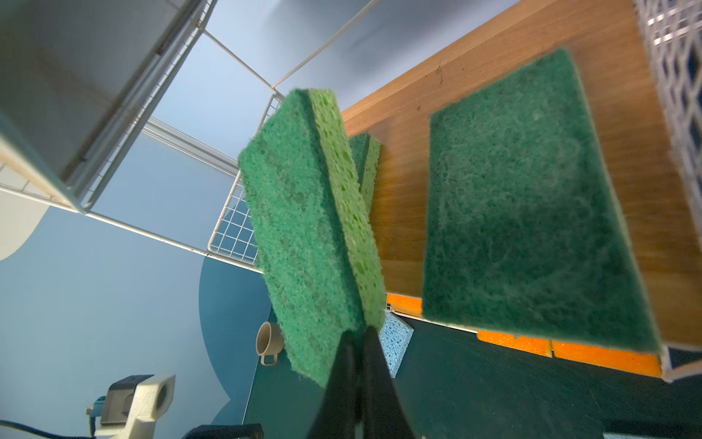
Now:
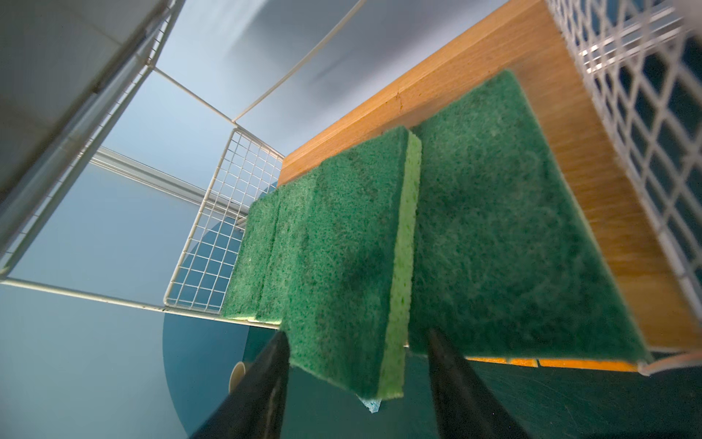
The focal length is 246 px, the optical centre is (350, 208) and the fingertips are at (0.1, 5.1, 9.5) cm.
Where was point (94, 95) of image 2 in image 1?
[157, 56]
